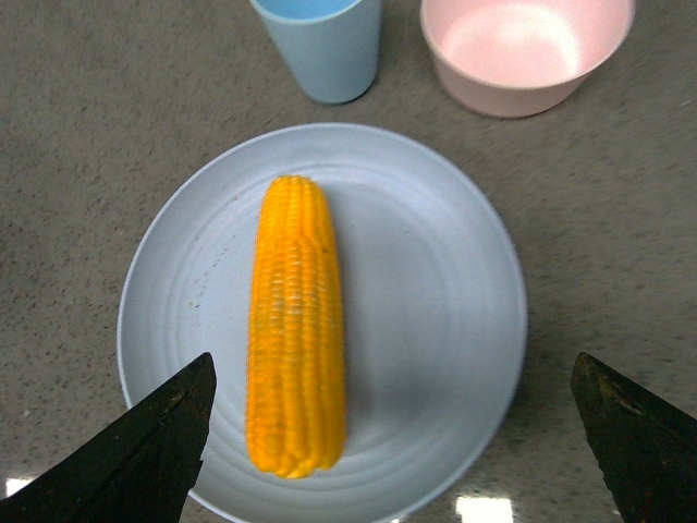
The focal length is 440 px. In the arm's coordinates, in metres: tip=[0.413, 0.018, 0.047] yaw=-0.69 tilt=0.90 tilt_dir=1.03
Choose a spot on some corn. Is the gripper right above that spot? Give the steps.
Corn: pixel (296, 409)
Spot straight below the gripper: (410, 402)
Gap right in the image ≈ -0.048 m
Gap up in the image ≈ -0.006 m
Image right, in the arm's axes = (cos(yaw), sin(yaw)) = (cos(-0.69), sin(-0.69)) = (0.771, -0.637)
Image up, in the arm's axes = (-sin(yaw), cos(yaw)) = (0.637, 0.771)
Move = gap right * image right + gap up * image up = -0.048 * (0.771, -0.637) + (-0.006) * (0.637, 0.771) = (-0.041, 0.026) m
Target = tip + move = (0.413, 0.018) + (-0.041, 0.026) = (0.372, 0.044) m
Distance to move = sqrt((-0.041)^2 + 0.026^2) = 0.049 m
Lined up (within 0.02 m)? 0.049 >= 0.02, so no
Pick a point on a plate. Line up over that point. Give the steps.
Plate: pixel (437, 315)
Spot straight below the gripper: (410, 402)
Gap right in the image ≈ 0.016 m
Gap up in the image ≈ 0.047 m
Image right, in the arm's axes = (cos(yaw), sin(yaw)) = (cos(-0.69), sin(-0.69)) = (0.771, -0.637)
Image up, in the arm's axes = (-sin(yaw), cos(yaw)) = (0.637, 0.771)
Move = gap right * image right + gap up * image up = 0.016 * (0.771, -0.637) + 0.047 * (0.637, 0.771) = (0.042, 0.026) m
Target = tip + move = (0.413, 0.018) + (0.042, 0.026) = (0.455, 0.044) m
Distance to move = sqrt(0.042^2 + 0.026^2) = 0.049 m
Lined up to begin with (within 0.02 m)? 0.049 >= 0.02, so no
